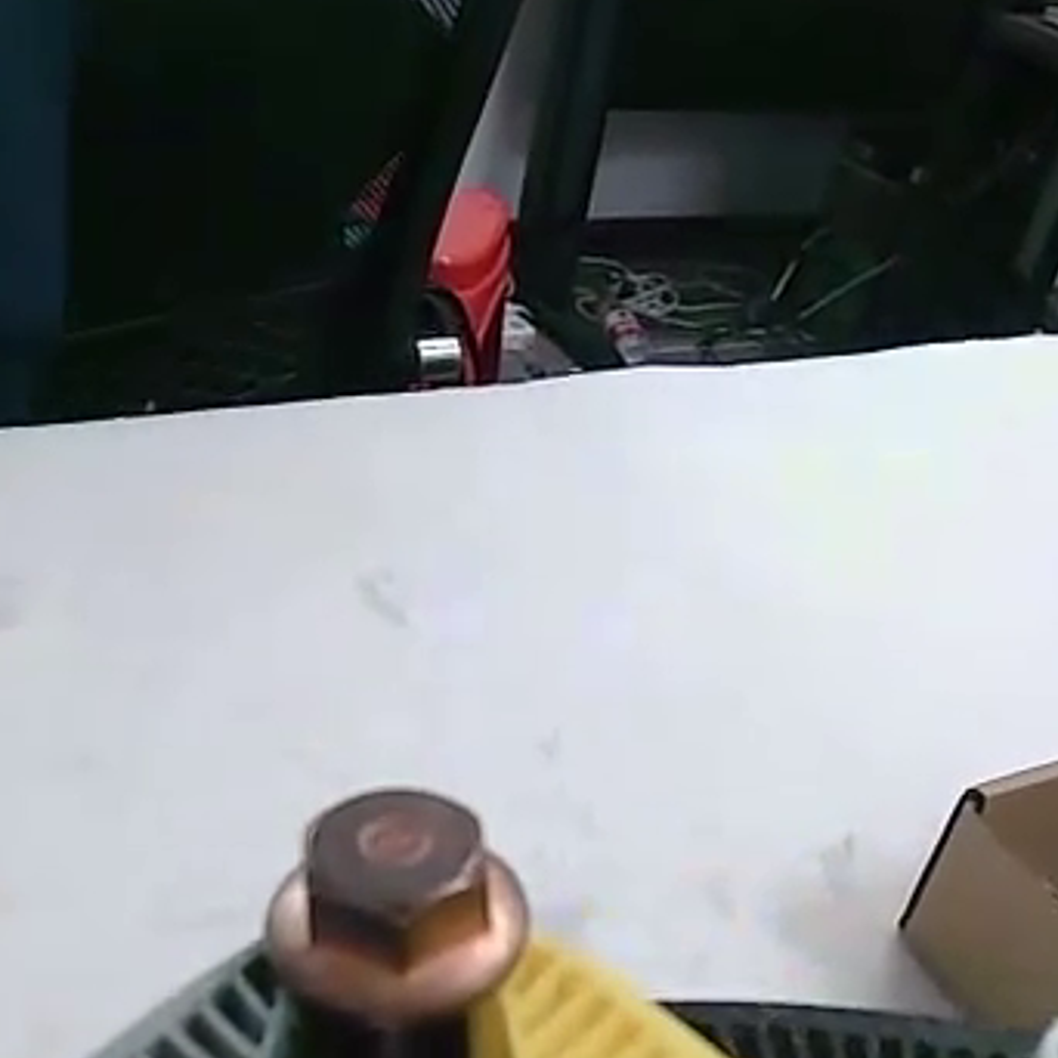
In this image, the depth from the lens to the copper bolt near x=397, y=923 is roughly 0.105 m.
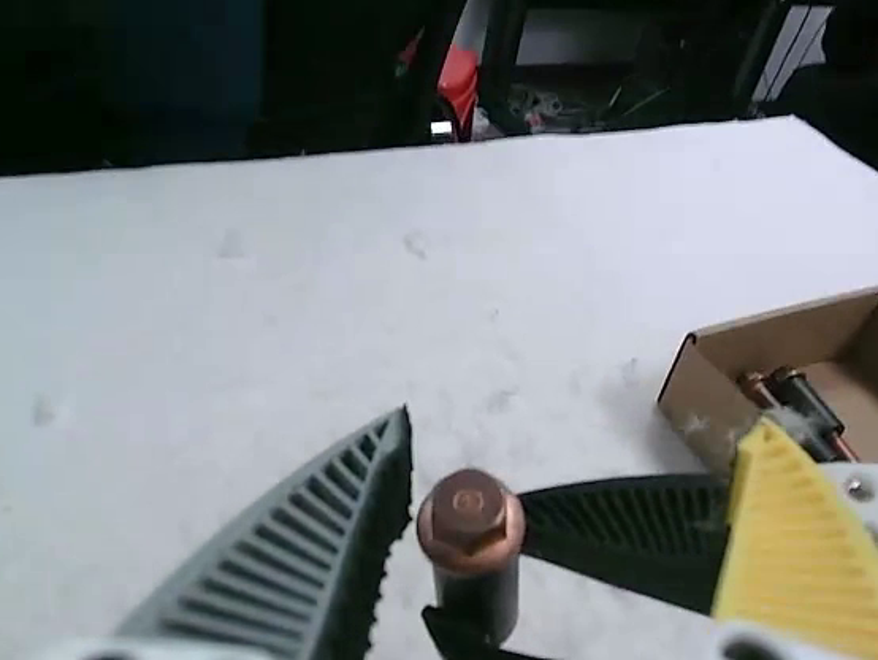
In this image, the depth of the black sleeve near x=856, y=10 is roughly 1.722 m.
